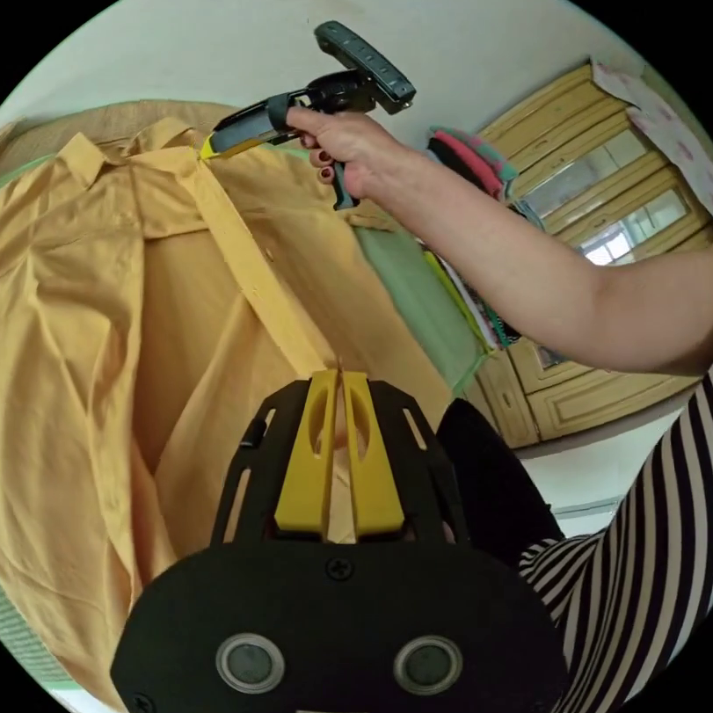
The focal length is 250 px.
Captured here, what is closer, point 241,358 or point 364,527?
point 364,527

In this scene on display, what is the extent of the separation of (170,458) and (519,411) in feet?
5.144

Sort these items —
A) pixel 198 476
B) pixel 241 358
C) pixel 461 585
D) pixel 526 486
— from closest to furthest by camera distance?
pixel 461 585 < pixel 198 476 < pixel 241 358 < pixel 526 486

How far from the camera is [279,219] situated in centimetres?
30.2

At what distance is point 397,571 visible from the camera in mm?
41

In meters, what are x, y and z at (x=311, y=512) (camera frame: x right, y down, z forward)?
(-0.012, 0.043, 0.059)

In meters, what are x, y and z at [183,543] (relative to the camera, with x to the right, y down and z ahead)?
(-0.117, 0.124, 0.108)

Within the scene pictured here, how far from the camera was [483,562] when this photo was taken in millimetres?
42

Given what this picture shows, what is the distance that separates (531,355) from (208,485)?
4.699 ft

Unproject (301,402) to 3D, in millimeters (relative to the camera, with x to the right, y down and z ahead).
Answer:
(-23, 19, 99)

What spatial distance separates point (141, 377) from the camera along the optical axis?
14.1cm

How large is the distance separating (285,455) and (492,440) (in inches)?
14.77

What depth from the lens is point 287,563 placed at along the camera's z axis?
4.1cm

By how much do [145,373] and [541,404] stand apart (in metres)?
1.575

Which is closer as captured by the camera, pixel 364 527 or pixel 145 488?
pixel 364 527

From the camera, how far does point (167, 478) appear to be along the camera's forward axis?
0.124m

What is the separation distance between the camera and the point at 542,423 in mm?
1153

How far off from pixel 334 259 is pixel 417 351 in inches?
6.87

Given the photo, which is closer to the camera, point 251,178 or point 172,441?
point 172,441

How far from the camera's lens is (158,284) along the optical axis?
175 mm

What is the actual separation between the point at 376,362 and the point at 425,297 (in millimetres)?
240

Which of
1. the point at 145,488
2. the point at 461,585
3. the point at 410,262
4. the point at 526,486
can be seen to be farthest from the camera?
the point at 410,262

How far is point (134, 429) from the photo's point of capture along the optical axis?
0.124 meters
